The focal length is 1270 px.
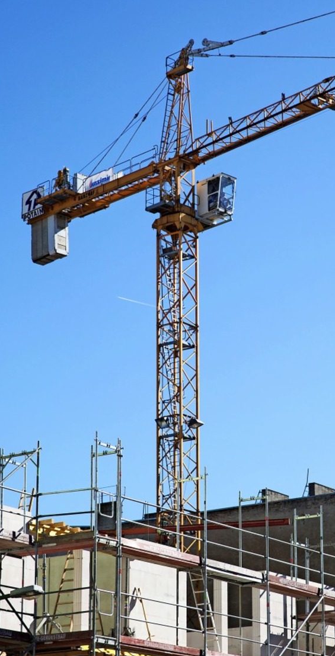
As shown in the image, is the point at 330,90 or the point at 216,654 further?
the point at 330,90

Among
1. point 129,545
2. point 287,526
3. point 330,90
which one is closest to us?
point 129,545

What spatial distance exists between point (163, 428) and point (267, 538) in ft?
86.9

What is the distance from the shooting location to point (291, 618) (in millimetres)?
37459

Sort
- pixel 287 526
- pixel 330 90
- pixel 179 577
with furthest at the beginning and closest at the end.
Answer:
pixel 330 90, pixel 287 526, pixel 179 577

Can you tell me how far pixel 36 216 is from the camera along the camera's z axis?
6492 cm

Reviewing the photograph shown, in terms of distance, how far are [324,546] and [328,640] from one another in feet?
22.9

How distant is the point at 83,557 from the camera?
32.3 meters

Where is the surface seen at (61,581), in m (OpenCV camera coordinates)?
(-2.70, 6.44, 32.15)

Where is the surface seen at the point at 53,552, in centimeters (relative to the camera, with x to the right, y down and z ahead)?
(-265, 521, 2943)

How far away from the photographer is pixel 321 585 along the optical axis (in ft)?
114

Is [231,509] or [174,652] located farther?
[231,509]

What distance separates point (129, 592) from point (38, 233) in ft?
118

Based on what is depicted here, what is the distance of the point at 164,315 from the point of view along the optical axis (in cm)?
6157

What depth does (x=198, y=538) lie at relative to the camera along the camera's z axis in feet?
114

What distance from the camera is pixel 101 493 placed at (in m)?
29.4

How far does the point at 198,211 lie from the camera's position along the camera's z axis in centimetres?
6200

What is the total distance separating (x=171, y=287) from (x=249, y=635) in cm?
2764

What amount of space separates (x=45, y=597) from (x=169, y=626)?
3.95 meters

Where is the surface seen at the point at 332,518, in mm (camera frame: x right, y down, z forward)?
(6081, 6996, 46604)

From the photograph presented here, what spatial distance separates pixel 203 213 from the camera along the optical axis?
203 feet

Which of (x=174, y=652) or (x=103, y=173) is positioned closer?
(x=174, y=652)

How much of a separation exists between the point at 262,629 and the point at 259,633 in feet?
0.47
